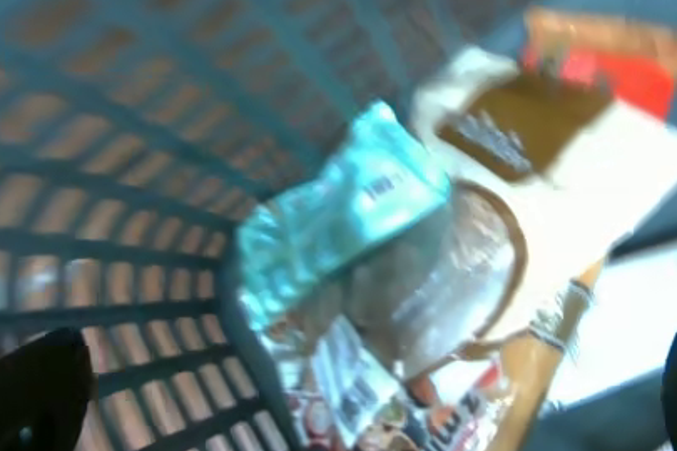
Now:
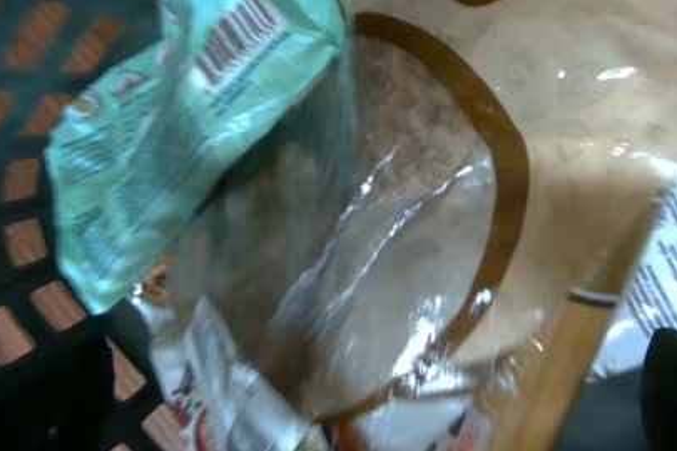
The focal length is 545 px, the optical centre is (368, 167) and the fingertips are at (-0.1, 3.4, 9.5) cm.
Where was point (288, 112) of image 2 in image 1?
[417, 218]
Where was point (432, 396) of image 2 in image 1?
[474, 357]
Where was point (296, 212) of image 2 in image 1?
[403, 273]
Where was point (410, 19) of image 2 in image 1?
[484, 184]
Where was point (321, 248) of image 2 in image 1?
[417, 289]
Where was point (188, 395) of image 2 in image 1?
[299, 390]
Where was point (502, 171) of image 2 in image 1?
[516, 252]
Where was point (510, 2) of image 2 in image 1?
[525, 185]
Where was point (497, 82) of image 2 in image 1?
[516, 219]
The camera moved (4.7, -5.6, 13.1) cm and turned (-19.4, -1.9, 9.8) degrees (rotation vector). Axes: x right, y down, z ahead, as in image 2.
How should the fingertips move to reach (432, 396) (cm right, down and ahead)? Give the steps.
Match in image 1: (474, 357)
Lens distortion: small
Corrected for the turn = (474, 357) rotated by (19.4, 1.9, -9.8) degrees = (501, 146)
Disparity in y = 146 − 396 = -250 px
Pixels from centre = 146 − 167 = -21 px
Depth = (focal length × move down − pixels from centre × move ahead) / disparity = (545 × (-5.6) − (-21) × 13.1) / (-250) = (-3052 − (-275.1)) / (-250) = -2776.9 / (-250) = 11.1 cm
Right of the camera = (x − centre x) × depth / focal length = (432 − 368) × 11.1 / 545 = 1.3 cm
Down from the camera = (y − centre y) × depth / focal length = (396 − 167) × 11.1 / 545 = 4.7 cm
From the fingertips = (right, down, depth) − fingertips = (1.3, 4.7, 11.1) − (-0.1, 3.4, 9.5) = (1.4, 1.3, 1.6) cm
Would closing now pinch that exact spot? no
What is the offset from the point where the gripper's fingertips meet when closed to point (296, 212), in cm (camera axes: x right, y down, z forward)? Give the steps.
Match in image 1: (403, 273)
Lens distortion: small
Corrected for the turn = (403, 273) rotated by (19.4, 1.9, -9.8) degrees = (423, 78)
Disparity in y = 78 − 212 = -134 px
Pixels from centre = 78 − 167 = -89 px
Depth = (focal length × move down − pixels from centre × move ahead) / disparity = (545 × (-5.6) − (-89) × 13.1) / (-134) = (-3052 − (-1165.9)) / (-134) = -1886.1 / (-134) = 14.1 cm
Right of the camera = (x − centre x) × depth / focal length = (296 − 368) × 14.1 / 545 = -1.9 cm
Down from the camera = (y − centre y) × depth / focal length = (212 − 167) × 14.1 / 545 = 1.2 cm
From the fingertips = (right, down, depth) − fingertips = (-1.9, 1.2, 14.1) − (-0.1, 3.4, 9.5) = (-1.8, -2.2, 4.6) cm
Would closing now pinch that exact spot? no
